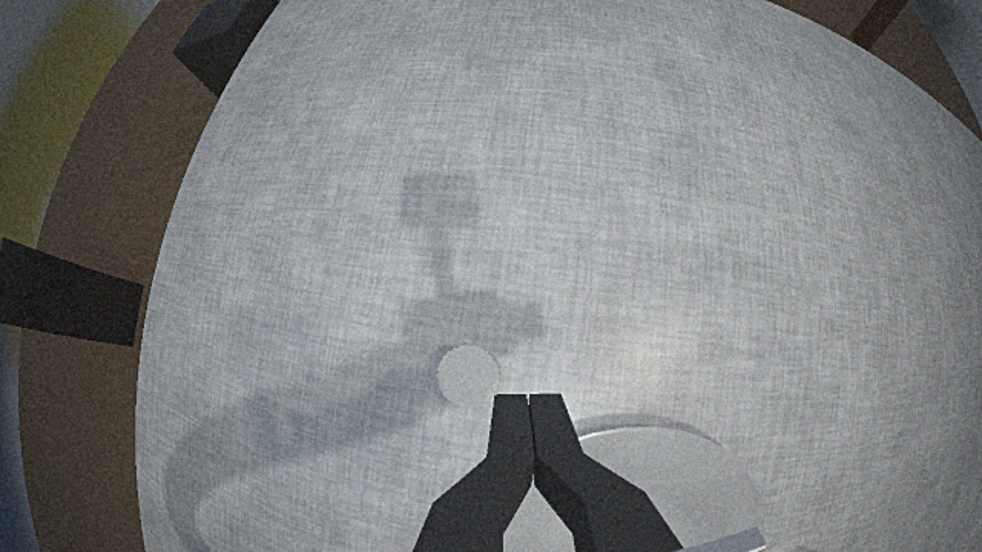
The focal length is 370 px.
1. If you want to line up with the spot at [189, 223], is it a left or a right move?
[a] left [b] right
[a]
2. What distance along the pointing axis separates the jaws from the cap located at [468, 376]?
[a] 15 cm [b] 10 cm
[b]
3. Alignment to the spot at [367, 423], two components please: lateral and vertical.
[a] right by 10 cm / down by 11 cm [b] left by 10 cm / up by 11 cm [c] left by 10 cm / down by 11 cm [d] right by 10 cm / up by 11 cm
[c]
